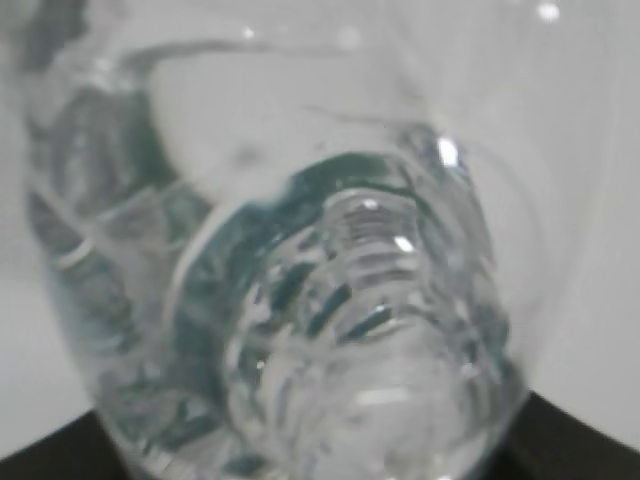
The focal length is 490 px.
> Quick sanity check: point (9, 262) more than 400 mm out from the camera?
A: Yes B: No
B
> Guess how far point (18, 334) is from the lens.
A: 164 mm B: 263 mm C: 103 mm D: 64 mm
B
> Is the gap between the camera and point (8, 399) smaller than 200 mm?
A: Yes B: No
B
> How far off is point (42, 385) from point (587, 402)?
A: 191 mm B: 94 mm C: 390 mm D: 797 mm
C
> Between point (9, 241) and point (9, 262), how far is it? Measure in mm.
12 mm
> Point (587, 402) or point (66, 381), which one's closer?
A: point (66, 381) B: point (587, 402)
A
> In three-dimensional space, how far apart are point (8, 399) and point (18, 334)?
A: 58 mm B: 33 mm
B
